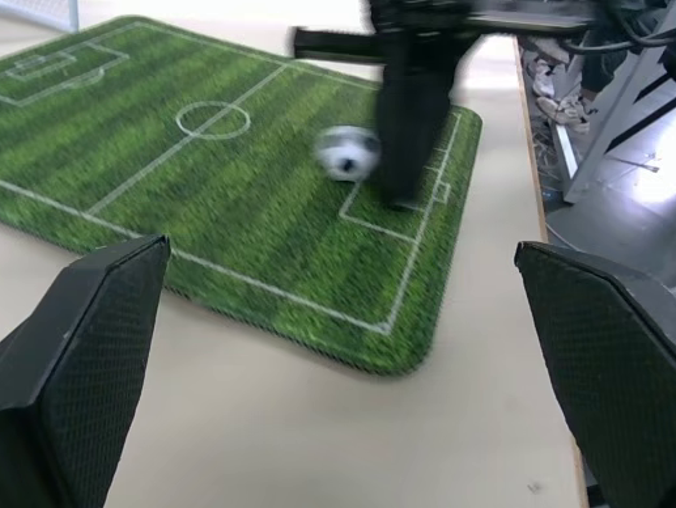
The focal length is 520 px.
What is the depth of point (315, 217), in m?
0.205
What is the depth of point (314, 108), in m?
0.282
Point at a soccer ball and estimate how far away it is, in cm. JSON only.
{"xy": [347, 152], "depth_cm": 22.3}
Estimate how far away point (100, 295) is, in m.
0.071
